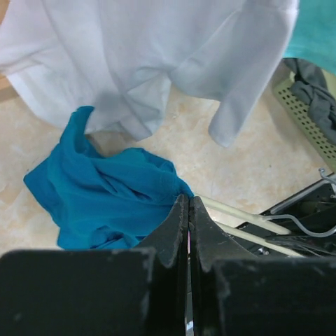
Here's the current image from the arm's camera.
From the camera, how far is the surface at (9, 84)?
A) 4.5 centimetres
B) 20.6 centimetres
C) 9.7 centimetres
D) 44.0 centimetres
D) 44.0 centimetres
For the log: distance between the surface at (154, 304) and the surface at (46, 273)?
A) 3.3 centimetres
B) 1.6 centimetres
B) 1.6 centimetres
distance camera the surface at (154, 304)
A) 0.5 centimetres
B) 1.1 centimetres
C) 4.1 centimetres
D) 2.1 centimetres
C) 4.1 centimetres
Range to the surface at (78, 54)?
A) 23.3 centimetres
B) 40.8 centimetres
B) 40.8 centimetres
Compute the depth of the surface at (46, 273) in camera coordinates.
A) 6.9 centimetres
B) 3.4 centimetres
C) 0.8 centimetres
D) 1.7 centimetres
B) 3.4 centimetres
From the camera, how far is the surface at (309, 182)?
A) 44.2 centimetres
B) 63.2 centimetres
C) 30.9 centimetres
B) 63.2 centimetres
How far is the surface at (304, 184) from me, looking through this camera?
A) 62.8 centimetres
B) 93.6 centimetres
A) 62.8 centimetres
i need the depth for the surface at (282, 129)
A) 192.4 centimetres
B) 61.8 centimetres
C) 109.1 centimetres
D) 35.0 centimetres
B) 61.8 centimetres
